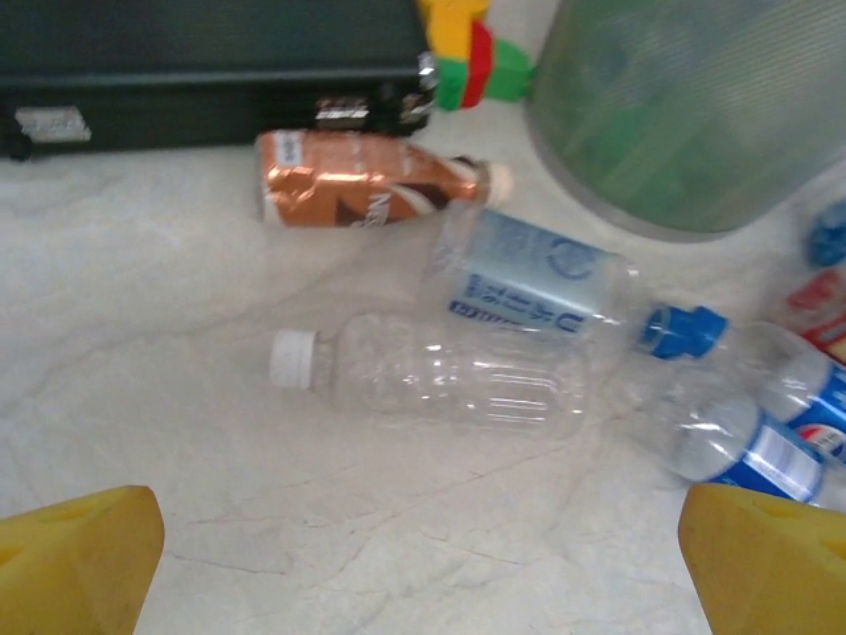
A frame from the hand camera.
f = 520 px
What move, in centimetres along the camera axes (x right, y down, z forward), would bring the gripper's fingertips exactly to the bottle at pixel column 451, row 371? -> 1.7, -1.0, 16.3
